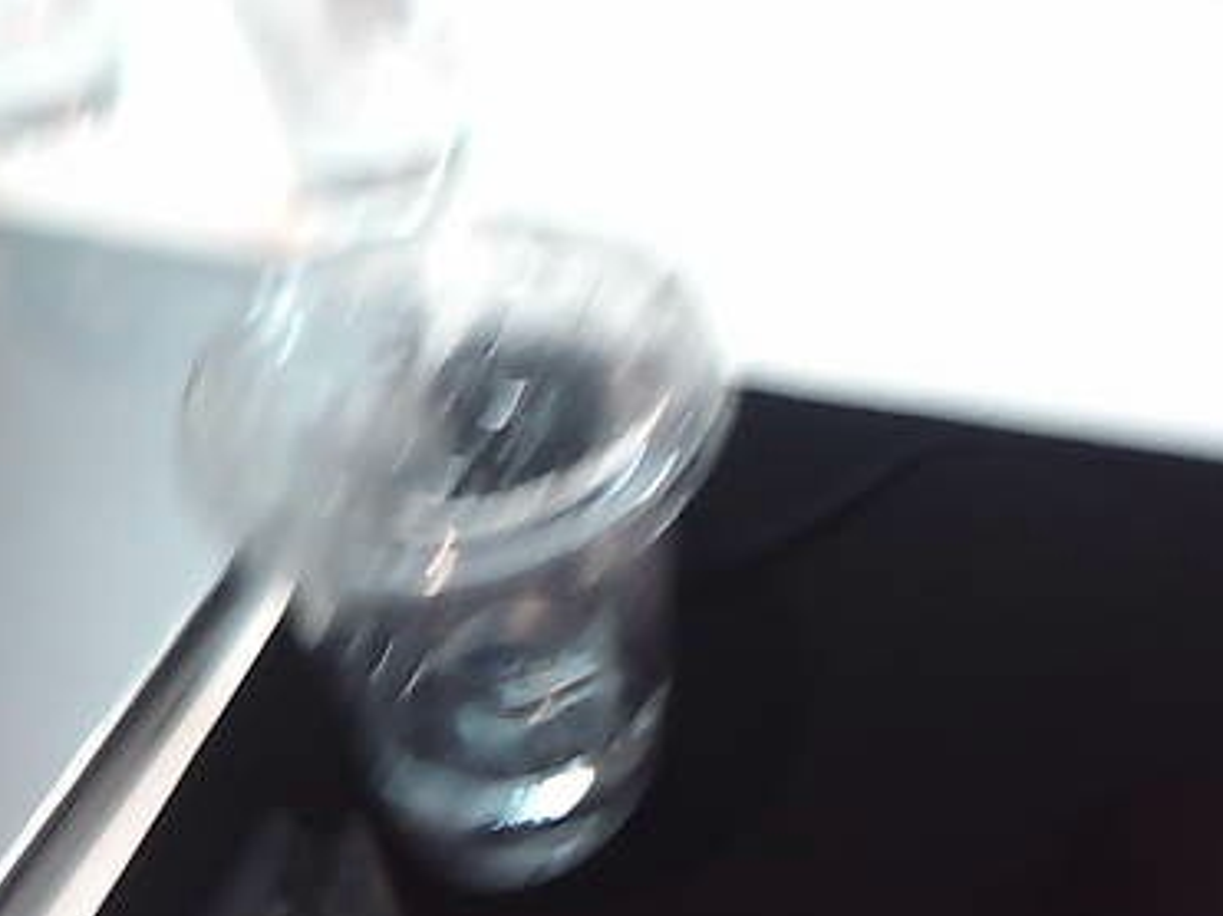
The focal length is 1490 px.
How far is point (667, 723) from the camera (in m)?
0.322
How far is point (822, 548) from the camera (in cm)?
35.2
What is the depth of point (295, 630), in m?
0.355
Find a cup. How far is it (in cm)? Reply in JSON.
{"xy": [456, 436], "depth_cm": 24.5}
